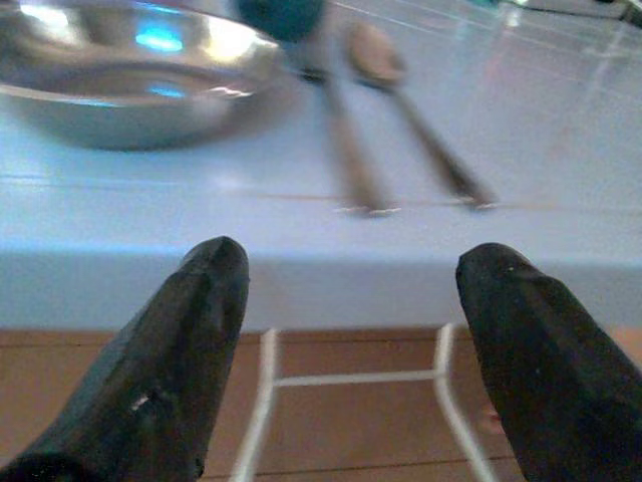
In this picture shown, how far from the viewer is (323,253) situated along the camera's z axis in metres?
0.14

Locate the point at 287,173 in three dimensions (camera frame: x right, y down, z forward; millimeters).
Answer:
(-15, -28, 177)

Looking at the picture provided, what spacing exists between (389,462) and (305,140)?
77.9cm

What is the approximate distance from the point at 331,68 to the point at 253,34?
0.06m

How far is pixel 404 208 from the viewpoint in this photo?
0.17 metres

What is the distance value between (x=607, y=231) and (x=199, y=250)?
0.17 m

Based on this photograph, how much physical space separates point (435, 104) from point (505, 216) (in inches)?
4.67

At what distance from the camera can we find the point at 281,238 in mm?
141

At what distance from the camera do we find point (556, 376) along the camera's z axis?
65 millimetres

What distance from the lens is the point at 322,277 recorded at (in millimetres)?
140

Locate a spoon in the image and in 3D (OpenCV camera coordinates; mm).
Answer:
(410, 110), at (55, -77, 249)

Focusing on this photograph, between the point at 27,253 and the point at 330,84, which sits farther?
the point at 330,84

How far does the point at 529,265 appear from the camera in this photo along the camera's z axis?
83 millimetres

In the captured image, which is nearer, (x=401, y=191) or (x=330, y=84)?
(x=401, y=191)

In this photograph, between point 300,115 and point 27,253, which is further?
point 300,115

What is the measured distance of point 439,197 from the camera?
6.94 inches

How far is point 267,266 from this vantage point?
13.5 centimetres

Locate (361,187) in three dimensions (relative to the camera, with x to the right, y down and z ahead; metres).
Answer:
(0.017, -0.021, 0.174)
